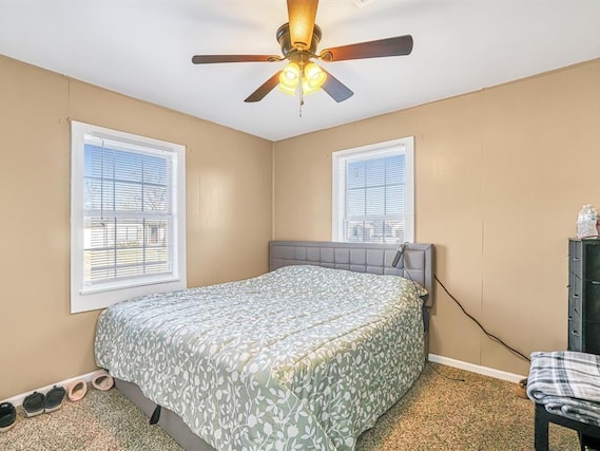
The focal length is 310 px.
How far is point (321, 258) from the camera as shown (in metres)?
3.67

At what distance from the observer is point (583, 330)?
189 cm

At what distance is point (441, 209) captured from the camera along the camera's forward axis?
118 inches

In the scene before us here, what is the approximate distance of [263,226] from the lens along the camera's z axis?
4172mm

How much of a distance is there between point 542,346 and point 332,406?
2.00 meters

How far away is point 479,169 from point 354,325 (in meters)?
1.86

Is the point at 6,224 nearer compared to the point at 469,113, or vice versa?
the point at 6,224

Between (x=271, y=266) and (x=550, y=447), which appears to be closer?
(x=550, y=447)

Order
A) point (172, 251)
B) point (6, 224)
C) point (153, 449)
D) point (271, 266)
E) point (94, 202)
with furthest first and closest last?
point (271, 266), point (172, 251), point (94, 202), point (6, 224), point (153, 449)

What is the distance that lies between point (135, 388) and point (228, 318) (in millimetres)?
879

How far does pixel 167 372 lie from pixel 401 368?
63.1 inches

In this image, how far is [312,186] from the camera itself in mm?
3894

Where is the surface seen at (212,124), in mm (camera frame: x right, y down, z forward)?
(-1012, -1165, 3526)

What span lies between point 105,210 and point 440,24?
287 cm

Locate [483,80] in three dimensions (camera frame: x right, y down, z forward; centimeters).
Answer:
(151, -119, 264)

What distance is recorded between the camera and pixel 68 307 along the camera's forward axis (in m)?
2.41

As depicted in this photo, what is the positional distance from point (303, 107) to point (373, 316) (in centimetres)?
214

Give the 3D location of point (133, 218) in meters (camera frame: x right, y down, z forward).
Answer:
(-1.58, -0.07, 2.86)

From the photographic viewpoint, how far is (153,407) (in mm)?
2024

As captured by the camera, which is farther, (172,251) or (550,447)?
(172,251)

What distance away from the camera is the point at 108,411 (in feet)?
6.98

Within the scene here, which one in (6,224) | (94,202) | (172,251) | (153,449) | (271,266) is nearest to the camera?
(153,449)

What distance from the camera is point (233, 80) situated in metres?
2.54
